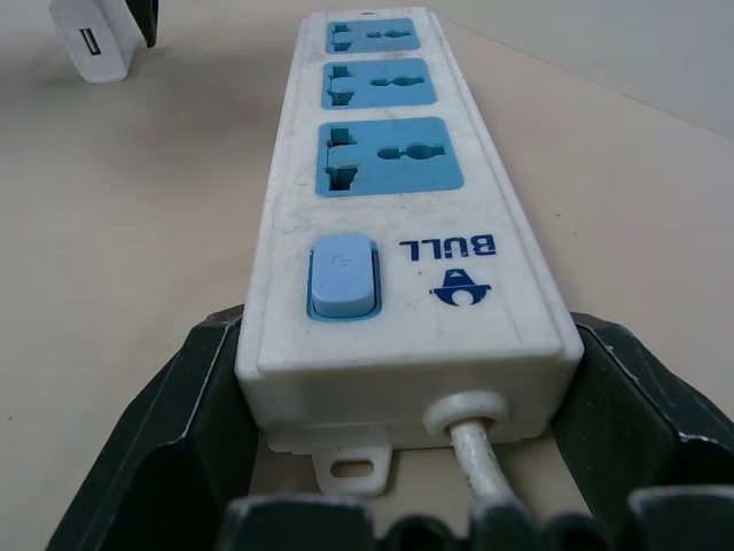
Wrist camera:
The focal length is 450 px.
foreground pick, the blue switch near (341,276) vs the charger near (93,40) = The blue switch
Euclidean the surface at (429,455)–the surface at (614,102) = 20 cm
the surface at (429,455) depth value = 9 cm
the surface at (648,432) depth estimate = 6 cm
